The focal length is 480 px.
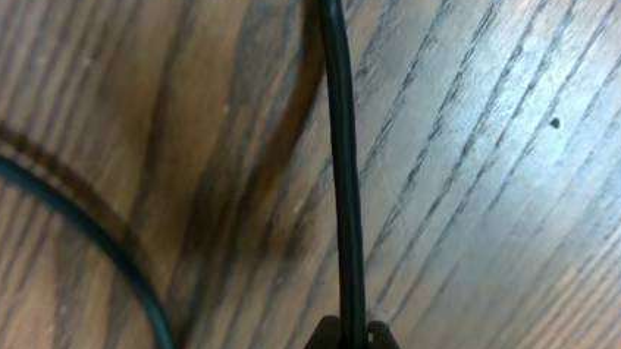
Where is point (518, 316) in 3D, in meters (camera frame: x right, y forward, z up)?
(0.058, 0.127, -0.039)

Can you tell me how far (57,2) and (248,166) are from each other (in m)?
0.045

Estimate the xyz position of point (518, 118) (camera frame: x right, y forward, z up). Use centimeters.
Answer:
(4.7, 10.2, 1.3)

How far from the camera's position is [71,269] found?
0.364 feet

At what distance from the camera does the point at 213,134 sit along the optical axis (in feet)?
0.327

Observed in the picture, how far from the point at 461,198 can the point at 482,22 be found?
40 mm

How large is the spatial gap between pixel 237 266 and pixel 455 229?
0.174ft

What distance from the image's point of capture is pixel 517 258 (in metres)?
0.119

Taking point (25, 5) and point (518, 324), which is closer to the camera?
point (25, 5)

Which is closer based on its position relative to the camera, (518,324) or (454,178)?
(454,178)

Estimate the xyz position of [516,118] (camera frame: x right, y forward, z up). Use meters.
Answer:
(0.046, 0.102, 0.013)

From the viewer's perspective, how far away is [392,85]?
0.320 ft

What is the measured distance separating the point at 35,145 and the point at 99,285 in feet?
0.113

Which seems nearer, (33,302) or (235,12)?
(235,12)

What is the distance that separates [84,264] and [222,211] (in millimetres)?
33

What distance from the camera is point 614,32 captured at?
0.095 m

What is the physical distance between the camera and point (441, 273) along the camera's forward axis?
0.119 meters

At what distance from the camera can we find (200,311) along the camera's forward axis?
0.118 m

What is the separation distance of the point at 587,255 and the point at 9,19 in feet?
0.457

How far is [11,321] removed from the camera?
0.379ft

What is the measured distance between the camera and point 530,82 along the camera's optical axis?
9.9cm
